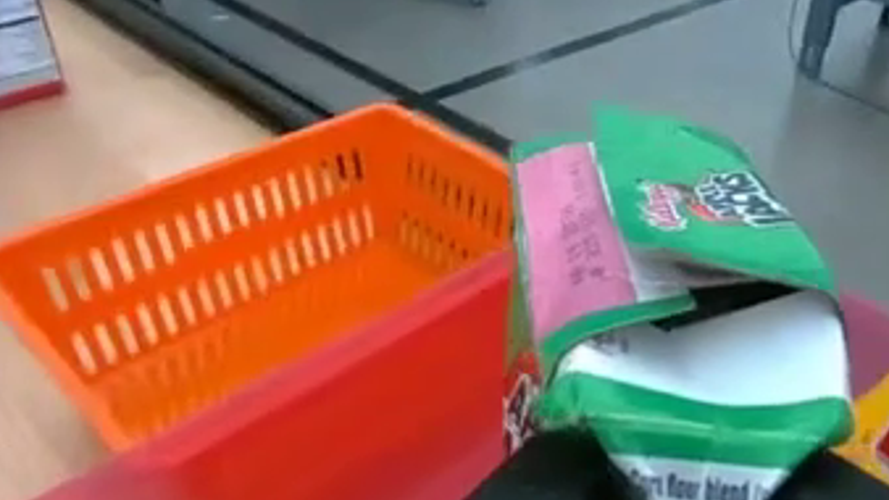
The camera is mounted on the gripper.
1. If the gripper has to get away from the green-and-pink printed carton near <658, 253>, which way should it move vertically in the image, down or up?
Down.
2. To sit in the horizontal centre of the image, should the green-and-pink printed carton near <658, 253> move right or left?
Left.
